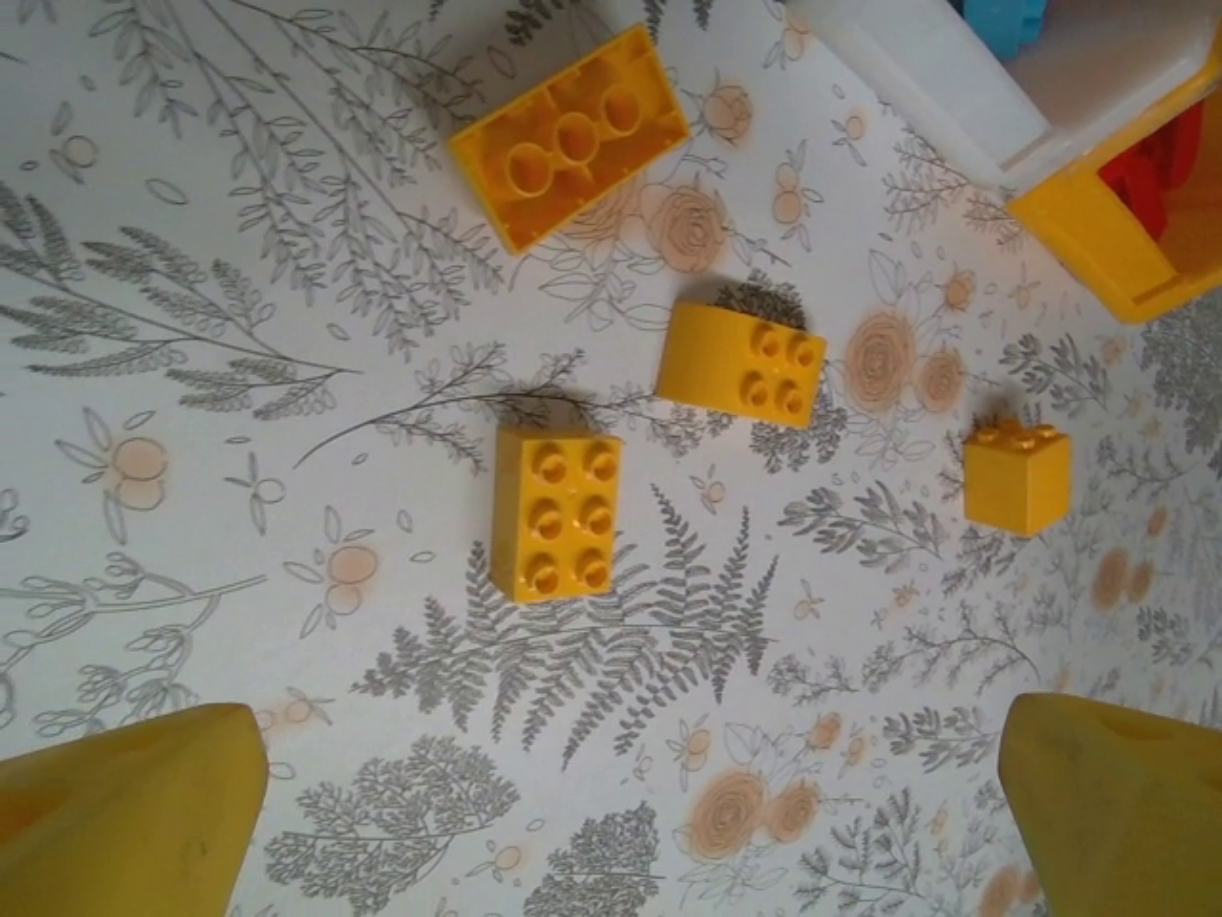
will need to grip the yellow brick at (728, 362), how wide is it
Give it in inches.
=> approx. 1.2 inches
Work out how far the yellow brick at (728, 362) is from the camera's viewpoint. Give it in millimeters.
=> approx. 235 millimeters
